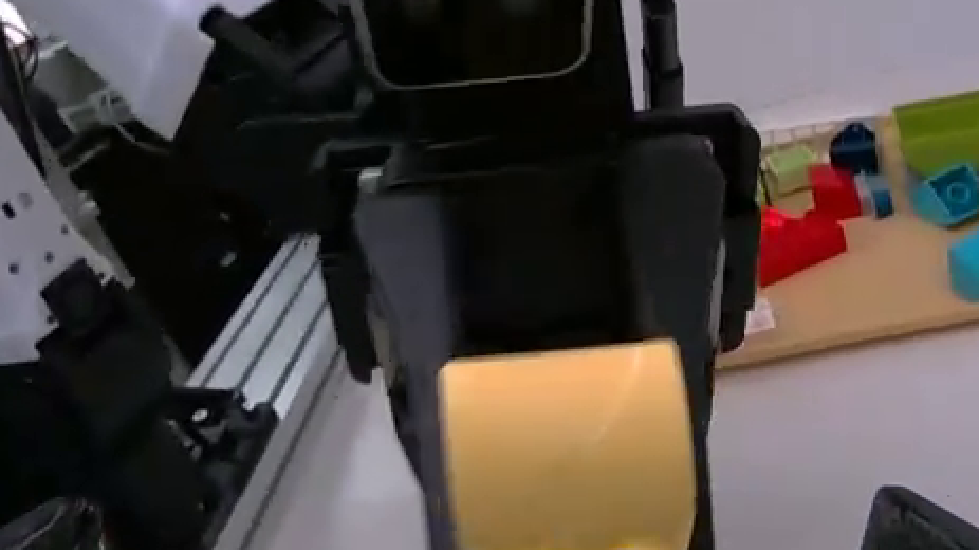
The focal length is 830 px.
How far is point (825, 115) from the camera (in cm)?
73.8
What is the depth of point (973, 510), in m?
0.364
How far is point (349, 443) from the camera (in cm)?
57.4
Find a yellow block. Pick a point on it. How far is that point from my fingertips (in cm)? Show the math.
Where the fingertips would meet: pixel (482, 540), depth ≈ 9.5 cm
Yellow block: pixel (569, 453), depth ≈ 11.4 cm
Ahead = object depth − fingertip depth = 11.4 − 9.5 = 1.9 cm
Right of the fingertips ≈ 1.2 cm
Down from the fingertips ≈ -0.5 cm
Straight-line distance = √(ahead² + right² + down²) = √(1.9² + 1.2² + (-0.5)²) = 2.3 cm
